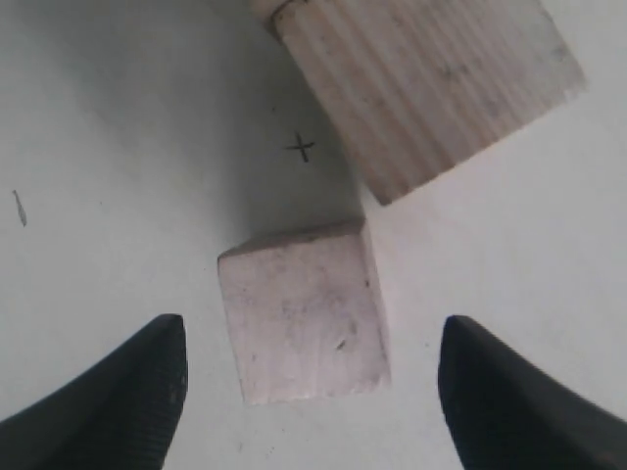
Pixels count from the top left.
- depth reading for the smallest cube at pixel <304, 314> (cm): 12.2
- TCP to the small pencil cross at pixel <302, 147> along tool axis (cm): 5.5
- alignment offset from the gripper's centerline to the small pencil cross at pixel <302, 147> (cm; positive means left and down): +0.2, -3.8
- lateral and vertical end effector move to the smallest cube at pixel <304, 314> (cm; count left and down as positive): +0.1, -0.6
